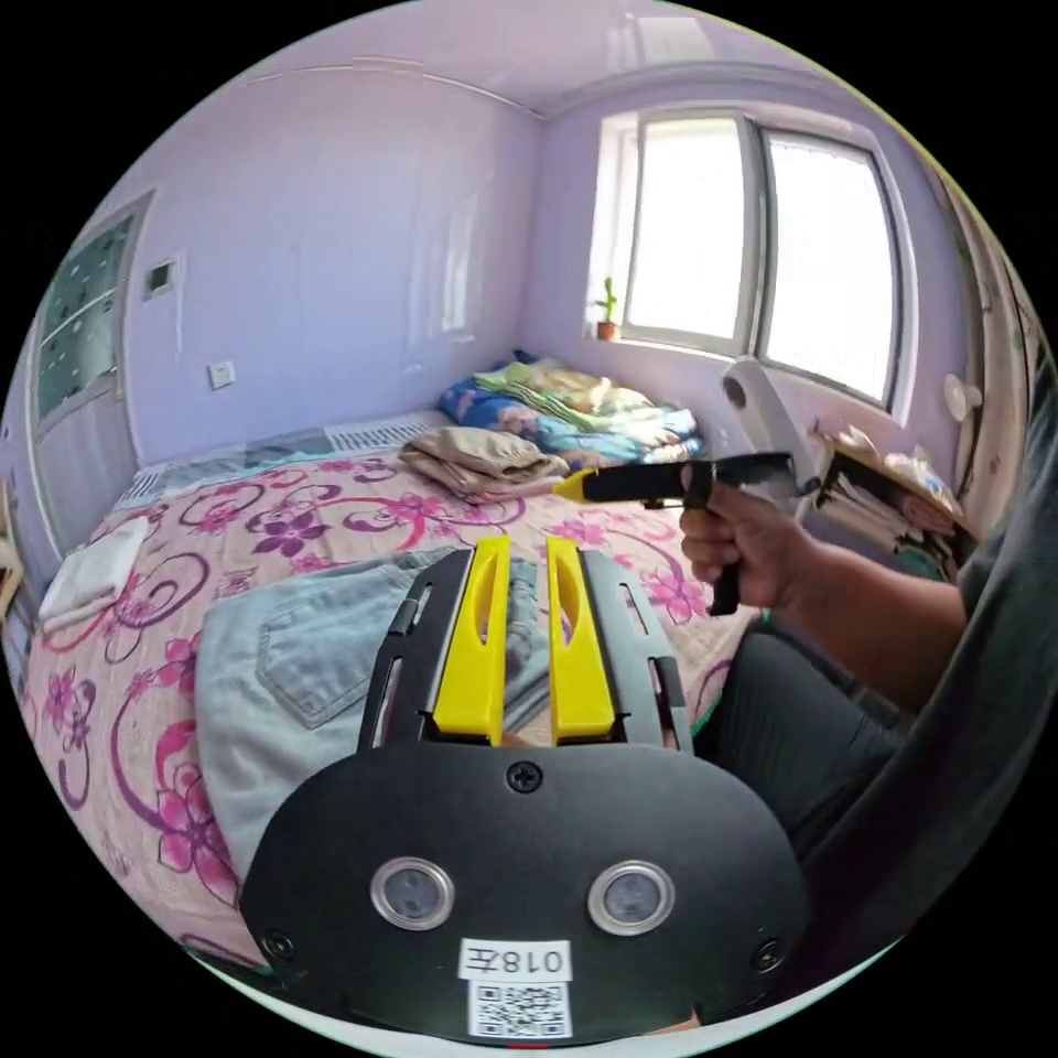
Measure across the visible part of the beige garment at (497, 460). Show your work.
Real span ≈ 45.6 cm
Endpoints: (402, 460), (563, 460)
Span in pixels = 563 - 402 = 161 px
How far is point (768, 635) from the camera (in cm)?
42.1
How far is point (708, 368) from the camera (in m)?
1.060
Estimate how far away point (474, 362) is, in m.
1.627
